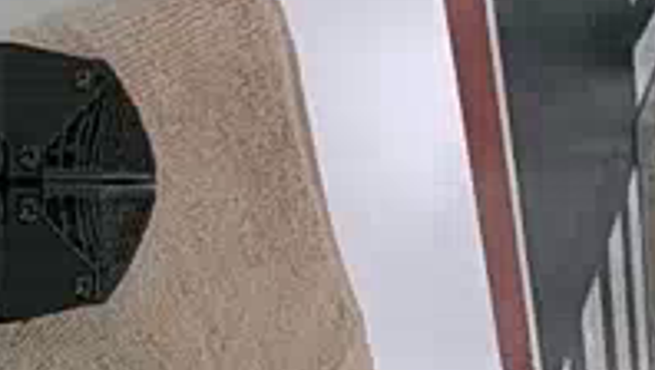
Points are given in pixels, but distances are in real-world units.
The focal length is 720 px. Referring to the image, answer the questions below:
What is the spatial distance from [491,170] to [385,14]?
2.327 meters

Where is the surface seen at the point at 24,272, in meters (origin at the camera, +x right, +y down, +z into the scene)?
(-0.062, 0.018, 0.154)

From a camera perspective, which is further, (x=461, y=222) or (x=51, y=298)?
(x=461, y=222)

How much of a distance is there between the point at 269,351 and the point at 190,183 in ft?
0.257

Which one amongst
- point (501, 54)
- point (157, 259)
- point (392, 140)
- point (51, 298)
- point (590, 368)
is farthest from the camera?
point (590, 368)

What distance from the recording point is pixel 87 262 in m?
0.170

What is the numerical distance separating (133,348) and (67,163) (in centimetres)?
8.2

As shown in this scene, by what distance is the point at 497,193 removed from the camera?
2.677 metres

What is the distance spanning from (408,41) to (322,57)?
0.089 m

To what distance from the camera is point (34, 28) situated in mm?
197

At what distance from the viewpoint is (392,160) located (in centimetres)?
38.9

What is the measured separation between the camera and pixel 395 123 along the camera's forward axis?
1.281 feet

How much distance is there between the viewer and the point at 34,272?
0.157 metres

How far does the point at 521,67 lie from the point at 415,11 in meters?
2.749

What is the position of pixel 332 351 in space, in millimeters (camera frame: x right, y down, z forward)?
(3, 73, 314)

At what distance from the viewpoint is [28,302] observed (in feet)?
0.511

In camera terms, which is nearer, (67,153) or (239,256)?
(67,153)

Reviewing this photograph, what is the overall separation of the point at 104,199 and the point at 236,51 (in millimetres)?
90

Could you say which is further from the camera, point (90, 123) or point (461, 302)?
point (461, 302)

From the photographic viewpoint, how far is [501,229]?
107.70 inches

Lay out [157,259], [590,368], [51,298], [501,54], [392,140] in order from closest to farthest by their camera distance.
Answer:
[51,298] < [157,259] < [392,140] < [501,54] < [590,368]

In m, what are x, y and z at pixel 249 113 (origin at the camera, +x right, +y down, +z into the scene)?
(-0.027, -0.025, 0.256)

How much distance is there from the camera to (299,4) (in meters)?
0.312
